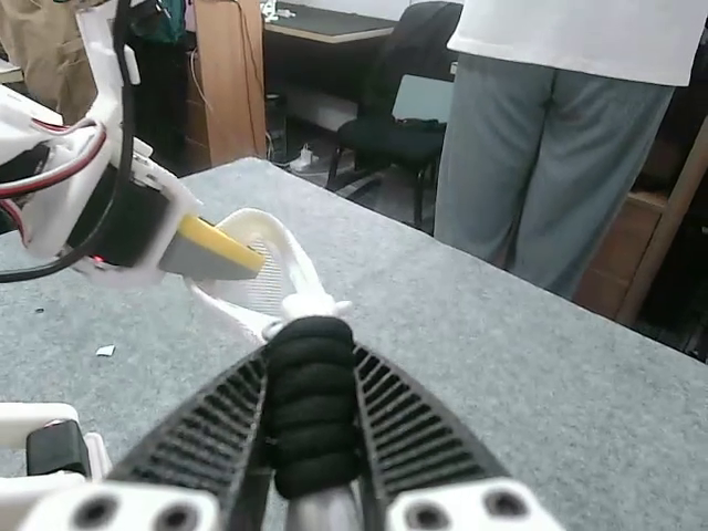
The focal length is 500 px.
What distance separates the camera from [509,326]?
1.817 ft

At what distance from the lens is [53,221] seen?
0.611ft

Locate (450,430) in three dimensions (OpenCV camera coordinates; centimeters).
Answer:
(2.0, 3.2, 9.5)

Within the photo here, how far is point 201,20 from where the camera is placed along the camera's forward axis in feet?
5.576

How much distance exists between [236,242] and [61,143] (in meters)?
0.079

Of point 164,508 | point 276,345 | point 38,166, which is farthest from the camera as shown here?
point 38,166

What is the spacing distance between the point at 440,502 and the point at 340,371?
0.042 m

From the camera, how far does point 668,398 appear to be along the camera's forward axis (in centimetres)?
47.6

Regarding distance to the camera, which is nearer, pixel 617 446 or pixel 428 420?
pixel 428 420

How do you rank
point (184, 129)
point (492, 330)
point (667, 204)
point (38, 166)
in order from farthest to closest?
point (184, 129) → point (667, 204) → point (492, 330) → point (38, 166)

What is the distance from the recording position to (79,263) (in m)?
0.196

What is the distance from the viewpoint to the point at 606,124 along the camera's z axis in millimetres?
787

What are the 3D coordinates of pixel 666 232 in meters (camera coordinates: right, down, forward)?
(0.708, -0.060, 1.119)

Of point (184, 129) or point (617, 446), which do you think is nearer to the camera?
point (617, 446)

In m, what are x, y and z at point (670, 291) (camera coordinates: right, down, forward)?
(0.936, 0.092, 1.460)

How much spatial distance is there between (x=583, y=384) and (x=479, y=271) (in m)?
0.196

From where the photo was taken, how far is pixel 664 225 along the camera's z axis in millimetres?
1114

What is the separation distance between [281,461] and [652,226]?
1240 millimetres

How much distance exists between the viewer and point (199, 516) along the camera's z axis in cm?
7.2

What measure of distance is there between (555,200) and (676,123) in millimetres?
459

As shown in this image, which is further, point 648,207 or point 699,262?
point 699,262

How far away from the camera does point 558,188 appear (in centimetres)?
88.2

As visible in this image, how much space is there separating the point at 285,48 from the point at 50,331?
2.123m
